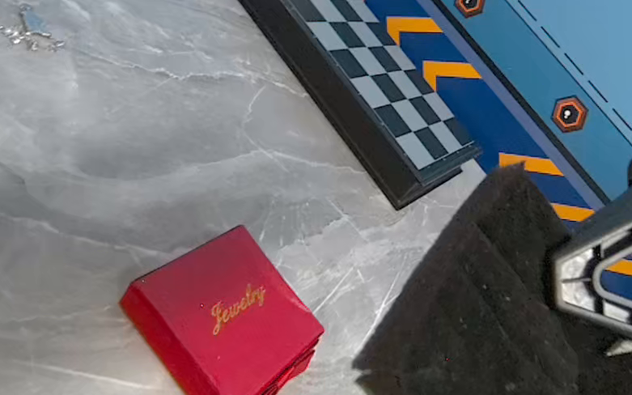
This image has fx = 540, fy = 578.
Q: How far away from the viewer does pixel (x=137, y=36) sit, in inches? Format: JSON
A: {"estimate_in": 18.0}
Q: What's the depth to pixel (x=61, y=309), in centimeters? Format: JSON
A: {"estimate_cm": 30.6}
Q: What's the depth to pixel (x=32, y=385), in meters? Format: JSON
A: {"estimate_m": 0.280}
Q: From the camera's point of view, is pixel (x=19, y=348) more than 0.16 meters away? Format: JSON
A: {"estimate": true}
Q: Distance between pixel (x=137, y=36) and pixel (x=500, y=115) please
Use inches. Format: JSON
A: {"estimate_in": 18.4}
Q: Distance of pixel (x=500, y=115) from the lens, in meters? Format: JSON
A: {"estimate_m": 0.712}
